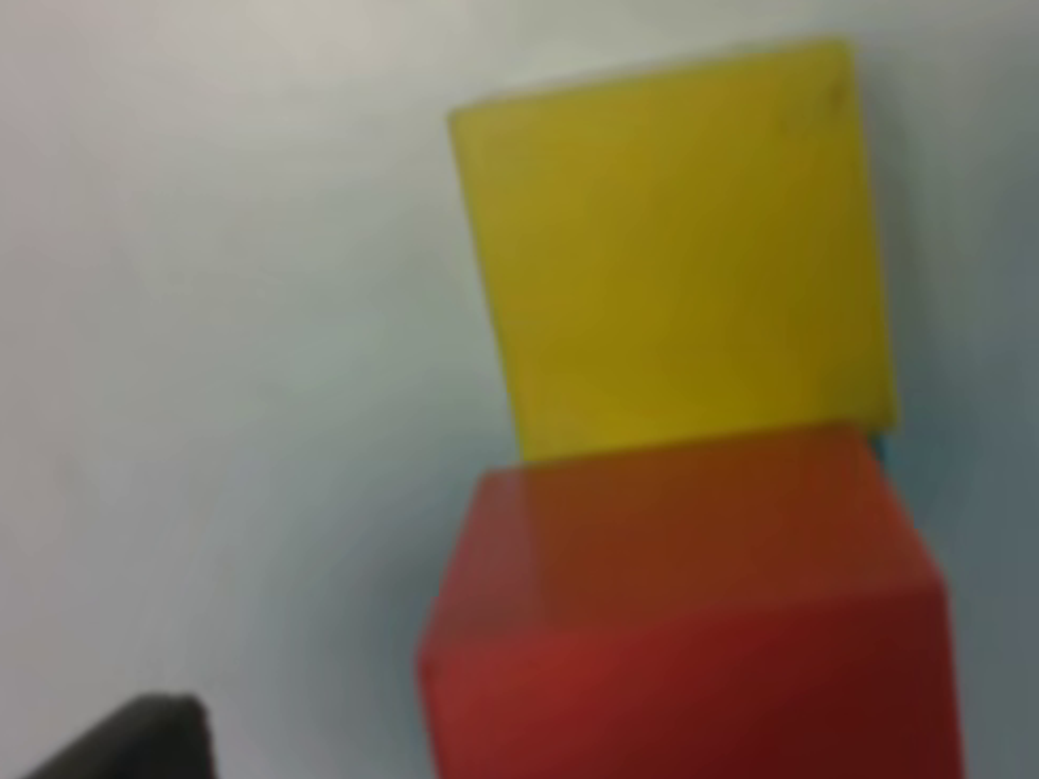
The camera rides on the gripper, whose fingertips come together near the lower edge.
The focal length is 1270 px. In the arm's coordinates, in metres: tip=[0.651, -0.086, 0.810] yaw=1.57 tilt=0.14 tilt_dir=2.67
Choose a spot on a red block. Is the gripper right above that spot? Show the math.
Red block: pixel (696, 682)
Spot straight below the gripper: (688, 762)
Gap right in the image: about -0.001 m
Gap up in the image: about 0.016 m
Image right, in the arm's axes = (cos(yaw), sin(yaw)) = (cos(1.57), sin(1.57)) = (0.001, 1.000)
Image up, in the arm's axes = (-sin(yaw), cos(yaw)) = (-1.000, 0.001)
Move = gap right * image right + gap up * image up = -0.001 * (0.001, 1.000) + 0.016 * (-1.000, 0.001) = (-0.016, -0.001) m
New position = tip + move = (0.651, -0.086) + (-0.016, -0.001) = (0.635, -0.087) m
Length of the move = sqrt((-0.016)^2 + (-0.001)^2) = 0.016 m
Lined up (within 0.02 m)? 0.016 < 0.02, so yes
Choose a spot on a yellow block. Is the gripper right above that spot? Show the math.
Yellow block: pixel (675, 247)
Spot straight below the gripper: (688, 762)
Gap right in the image: about 0.001 m
Gap up in the image: about 0.045 m
Image right, in the arm's axes = (cos(yaw), sin(yaw)) = (cos(1.57), sin(1.57)) = (0.001, 1.000)
Image up, in the arm's axes = (-sin(yaw), cos(yaw)) = (-1.000, 0.001)
Move = gap right * image right + gap up * image up = 0.001 * (0.001, 1.000) + 0.045 * (-1.000, 0.001) = (-0.045, 0.001) m
New position = tip + move = (0.651, -0.086) + (-0.045, 0.001) = (0.606, -0.085) m
Length of the move = sqrt((-0.045)^2 + 0.001^2) = 0.045 m
Lined up (within 0.02 m)? 0.045 >= 0.02, so no
